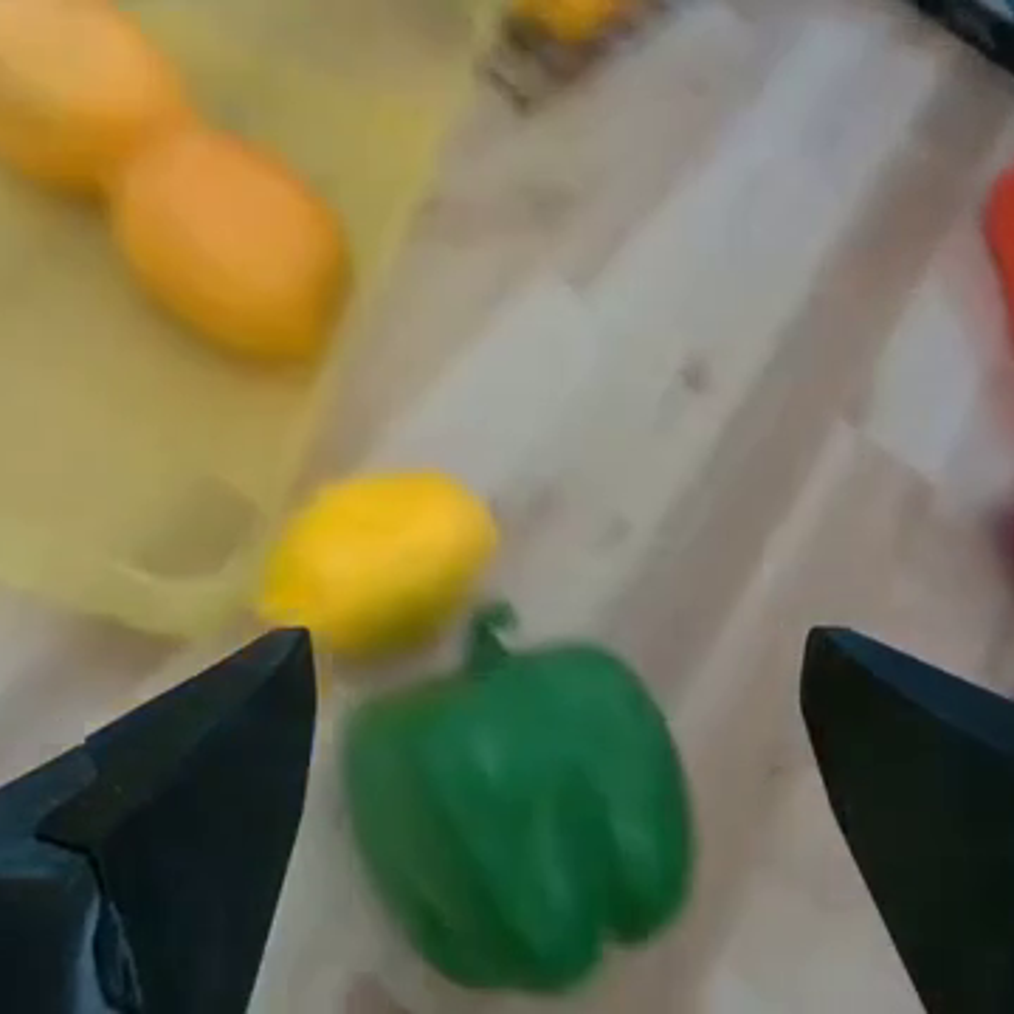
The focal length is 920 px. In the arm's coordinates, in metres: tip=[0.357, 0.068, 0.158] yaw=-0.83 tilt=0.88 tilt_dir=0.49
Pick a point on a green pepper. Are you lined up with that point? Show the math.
Green pepper: pixel (514, 778)
Going straight down, the gripper lands at: (376, 835)
Error right in the image ≈ 0.024 m
Error up in the image ≈ 0.007 m
Image right, in the arm's axes = (cos(yaw), sin(yaw)) = (cos(-0.83), sin(-0.83)) = (0.675, -0.738)
Image up, in the arm's axes = (-sin(yaw), cos(yaw)) = (0.738, 0.675)
Move = error right * image right + error up * image up = 0.024 * (0.675, -0.738) + 0.007 * (0.738, 0.675) = (0.021, -0.013) m
New position = tip + move = (0.357, 0.068) + (0.021, -0.013) = (0.378, 0.055) m
Distance to move = sqrt(0.021^2 + (-0.013)^2) = 0.025 m
Lined up (within 0.02 m)? 0.025 >= 0.02, so no
